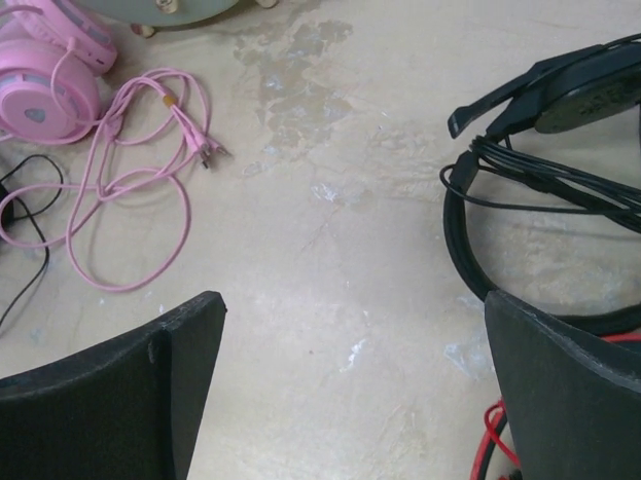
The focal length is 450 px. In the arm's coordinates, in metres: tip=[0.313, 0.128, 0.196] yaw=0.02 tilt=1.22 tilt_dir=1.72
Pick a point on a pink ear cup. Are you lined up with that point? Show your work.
Pink ear cup: pixel (11, 74)
Spot straight below the gripper: (441, 349)
Offset right in the picture ≈ -0.363 m
Offset up in the picture ≈ 0.247 m
Picture right, in the arm's axes = (cos(yaw), sin(yaw)) = (cos(0.02), sin(0.02)) = (1.000, 0.020)
Picture up, in the arm's axes = (-sin(yaw), cos(yaw)) = (-0.020, 1.000)
Move = offset right × picture right + offset up × picture up = -0.363 × (1.000, 0.020) + 0.247 × (-0.020, 1.000) = (-0.368, 0.240) m
Target = tip + move = (0.313, 0.128) + (-0.368, 0.240) = (-0.055, 0.368) m
Length of the move = √((-0.368)² + 0.240²) = 0.439 m
Lined up (within 0.02 m)? 0.439 ≥ 0.02, so no
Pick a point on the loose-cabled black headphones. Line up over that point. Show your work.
Loose-cabled black headphones: pixel (588, 84)
Spot straight below the gripper: (441, 349)
Offset right in the picture ≈ 0.106 m
Offset up in the picture ≈ 0.144 m
Picture right, in the arm's axes = (cos(yaw), sin(yaw)) = (cos(0.02), sin(0.02)) = (1.000, 0.020)
Picture up, in the arm's axes = (-sin(yaw), cos(yaw)) = (-0.020, 1.000)
Move = offset right × picture right + offset up × picture up = 0.106 × (1.000, 0.020) + 0.144 × (-0.020, 1.000) = (0.103, 0.146) m
Target = tip + move = (0.313, 0.128) + (0.103, 0.146) = (0.416, 0.274) m
Length of the move = √(0.103² + 0.146²) = 0.179 m
Already lined up (within 0.02 m)? 0.179 ≥ 0.02, so no
